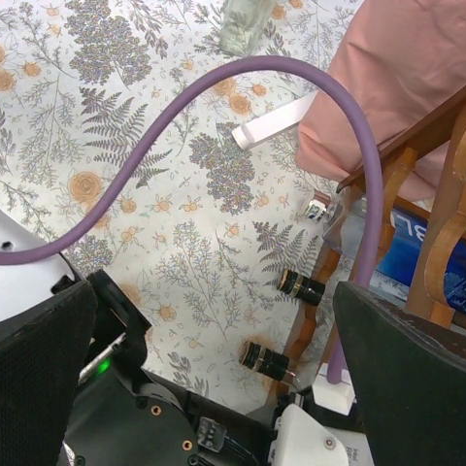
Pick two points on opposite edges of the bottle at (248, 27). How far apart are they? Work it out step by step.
Physical size: about 6.3 cm
Edges: (222, 24), (264, 29)
Size in the image = sqrt((264 - 222)^2 + (29 - 24)^2) = 42 px
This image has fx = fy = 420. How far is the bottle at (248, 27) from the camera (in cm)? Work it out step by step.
Distance from the camera = focal length * physical size / size in the image = 420 * 6.3 / 42 = 63.0 cm
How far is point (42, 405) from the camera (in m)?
0.103
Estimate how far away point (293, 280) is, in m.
0.495
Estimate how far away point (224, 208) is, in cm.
54.5
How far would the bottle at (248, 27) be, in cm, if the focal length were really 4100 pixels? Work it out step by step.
Distance from the camera = focal length * physical size / size in the image = 4100 * 6.3 / 42 = 615.0 cm
